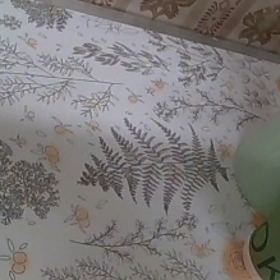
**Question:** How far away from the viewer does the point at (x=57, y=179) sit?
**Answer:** about 412 millimetres

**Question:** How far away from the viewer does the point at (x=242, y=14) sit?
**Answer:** about 616 millimetres

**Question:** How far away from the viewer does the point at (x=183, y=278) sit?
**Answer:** about 412 millimetres

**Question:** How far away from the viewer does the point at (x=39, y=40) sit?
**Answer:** about 485 millimetres

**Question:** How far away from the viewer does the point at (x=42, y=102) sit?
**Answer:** about 448 millimetres

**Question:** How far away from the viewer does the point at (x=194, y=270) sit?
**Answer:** about 420 millimetres

